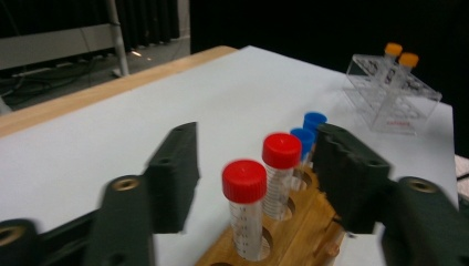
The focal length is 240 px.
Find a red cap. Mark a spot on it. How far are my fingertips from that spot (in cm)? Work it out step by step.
Where the fingertips would meet: at (254, 149), depth ≈ 11.4 cm
Red cap: at (245, 174), depth ≈ 10.8 cm
Forward = object depth - fingertip depth = 10.8 - 11.4 = -0.6 cm
Right of the fingertips ≈ -0.5 cm
Down from the fingertips ≈ 1.1 cm
Straight-line distance = √(forward² + right² + down²) = √((-0.6)² + (-0.5)² + 1.1²) = 1.3 cm
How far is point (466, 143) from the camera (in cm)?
103.1
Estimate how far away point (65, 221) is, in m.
0.23
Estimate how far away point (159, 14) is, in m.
2.37
